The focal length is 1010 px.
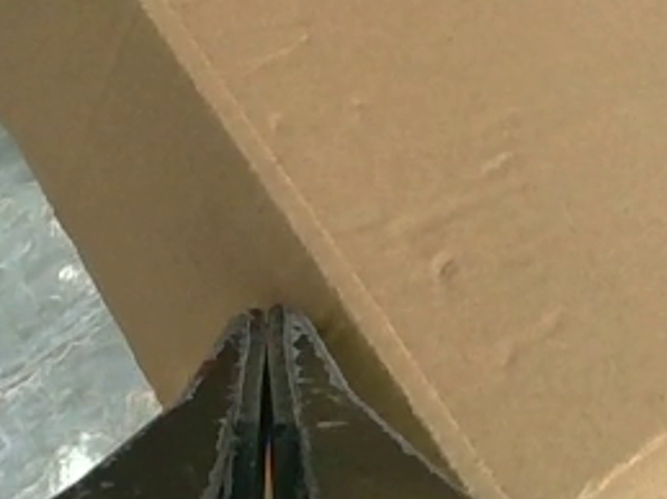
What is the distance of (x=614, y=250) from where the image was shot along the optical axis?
0.173m

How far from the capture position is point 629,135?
0.194m

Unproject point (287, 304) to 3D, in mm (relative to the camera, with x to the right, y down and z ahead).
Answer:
(-7, 8, 150)

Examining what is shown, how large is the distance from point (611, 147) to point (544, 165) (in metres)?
0.019

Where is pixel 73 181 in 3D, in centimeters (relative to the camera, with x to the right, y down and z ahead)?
(-4.9, -1.3, 18.6)

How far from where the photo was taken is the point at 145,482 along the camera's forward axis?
8.1 centimetres

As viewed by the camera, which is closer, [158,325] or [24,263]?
[158,325]

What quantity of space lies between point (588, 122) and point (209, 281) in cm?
7.9

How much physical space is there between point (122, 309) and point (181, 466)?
10.5 cm

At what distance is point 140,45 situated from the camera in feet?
0.524

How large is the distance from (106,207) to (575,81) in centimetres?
9.2

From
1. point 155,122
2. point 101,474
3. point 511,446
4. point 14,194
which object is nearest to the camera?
point 101,474

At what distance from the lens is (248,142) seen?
0.493ft

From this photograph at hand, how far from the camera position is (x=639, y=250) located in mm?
176

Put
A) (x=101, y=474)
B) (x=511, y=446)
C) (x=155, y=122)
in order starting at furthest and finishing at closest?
(x=155, y=122), (x=511, y=446), (x=101, y=474)

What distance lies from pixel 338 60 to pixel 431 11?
2.9cm

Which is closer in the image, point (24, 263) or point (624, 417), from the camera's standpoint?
point (624, 417)

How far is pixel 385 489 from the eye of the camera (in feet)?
0.269

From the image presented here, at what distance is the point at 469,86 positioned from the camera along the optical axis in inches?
7.09

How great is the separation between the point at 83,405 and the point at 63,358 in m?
0.023

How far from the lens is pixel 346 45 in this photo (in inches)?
6.76

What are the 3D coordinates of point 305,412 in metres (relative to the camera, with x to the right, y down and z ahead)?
(-0.003, 0.015, 0.097)

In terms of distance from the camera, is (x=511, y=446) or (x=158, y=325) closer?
(x=511, y=446)
